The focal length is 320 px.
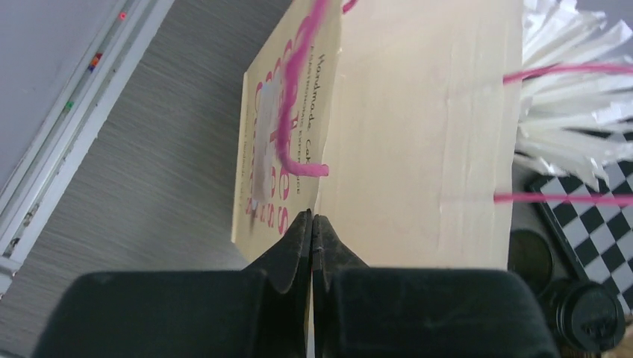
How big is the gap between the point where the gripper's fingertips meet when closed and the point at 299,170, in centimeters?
2.3

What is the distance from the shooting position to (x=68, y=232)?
1.239 feet

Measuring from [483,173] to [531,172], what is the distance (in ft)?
1.119

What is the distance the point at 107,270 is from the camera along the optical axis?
0.385 m

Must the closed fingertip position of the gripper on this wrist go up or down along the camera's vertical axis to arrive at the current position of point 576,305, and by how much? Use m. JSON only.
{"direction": "down", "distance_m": 0.133}

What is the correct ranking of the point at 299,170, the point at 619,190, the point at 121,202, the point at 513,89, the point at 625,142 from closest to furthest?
the point at 299,170 < the point at 513,89 < the point at 625,142 < the point at 121,202 < the point at 619,190

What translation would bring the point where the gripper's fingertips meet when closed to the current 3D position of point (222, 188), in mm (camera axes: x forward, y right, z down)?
(261, -118, -9)

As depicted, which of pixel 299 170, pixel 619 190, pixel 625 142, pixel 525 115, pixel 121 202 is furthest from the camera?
pixel 619 190

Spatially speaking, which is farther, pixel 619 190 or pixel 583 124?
pixel 619 190

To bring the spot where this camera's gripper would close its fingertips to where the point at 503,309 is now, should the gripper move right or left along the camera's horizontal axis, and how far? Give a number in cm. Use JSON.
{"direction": "right", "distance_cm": 2.1}

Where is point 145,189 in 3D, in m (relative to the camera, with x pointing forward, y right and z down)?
(0.394, -0.210, 0.011)

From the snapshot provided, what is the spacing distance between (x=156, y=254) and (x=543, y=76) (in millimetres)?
463

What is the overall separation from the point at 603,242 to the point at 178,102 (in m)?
0.654

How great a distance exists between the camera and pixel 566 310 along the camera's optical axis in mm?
391

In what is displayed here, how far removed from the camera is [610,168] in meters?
0.502

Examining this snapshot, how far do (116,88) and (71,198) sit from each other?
0.143m

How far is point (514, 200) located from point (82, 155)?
1.951ft

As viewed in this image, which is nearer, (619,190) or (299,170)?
(299,170)

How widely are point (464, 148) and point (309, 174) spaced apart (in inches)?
5.42

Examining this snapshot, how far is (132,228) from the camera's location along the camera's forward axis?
15.37 inches

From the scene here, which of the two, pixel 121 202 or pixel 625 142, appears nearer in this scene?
pixel 625 142

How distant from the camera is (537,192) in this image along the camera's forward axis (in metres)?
0.476

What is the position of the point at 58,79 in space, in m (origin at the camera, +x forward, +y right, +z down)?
(0.386, -0.312, -0.123)

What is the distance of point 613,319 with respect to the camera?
39.6 cm

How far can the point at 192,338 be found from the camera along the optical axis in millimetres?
30

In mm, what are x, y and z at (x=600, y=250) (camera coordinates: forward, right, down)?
(493, 440, 108)

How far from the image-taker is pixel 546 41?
0.882 ft
